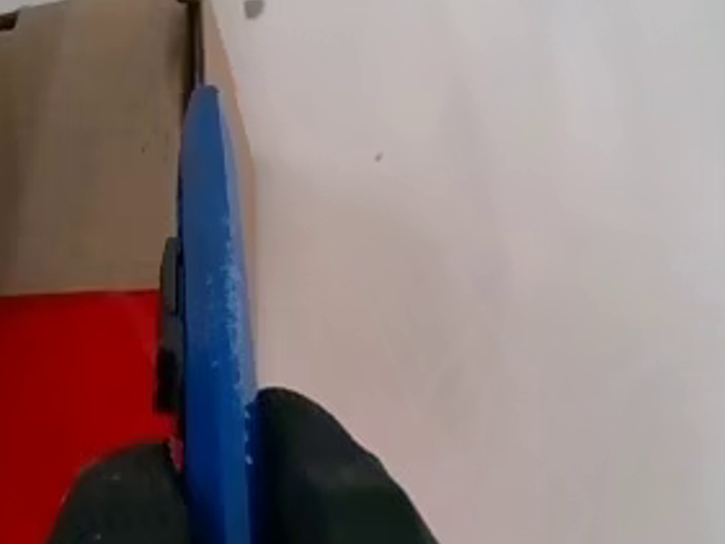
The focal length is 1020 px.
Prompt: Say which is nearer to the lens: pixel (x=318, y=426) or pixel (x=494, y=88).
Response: Pixel (x=318, y=426).

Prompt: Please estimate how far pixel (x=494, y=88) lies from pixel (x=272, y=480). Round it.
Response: Approx. 7 inches.

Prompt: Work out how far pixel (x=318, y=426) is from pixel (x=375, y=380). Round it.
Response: Approx. 5 inches.

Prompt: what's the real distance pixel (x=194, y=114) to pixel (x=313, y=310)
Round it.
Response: Approx. 4 inches.

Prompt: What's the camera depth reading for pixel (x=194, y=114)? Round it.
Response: Approx. 4 inches.

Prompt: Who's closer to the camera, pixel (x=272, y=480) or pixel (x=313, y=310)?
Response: Pixel (x=272, y=480).

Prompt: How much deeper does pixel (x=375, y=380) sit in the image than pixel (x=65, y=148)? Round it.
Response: Approx. 2 inches.

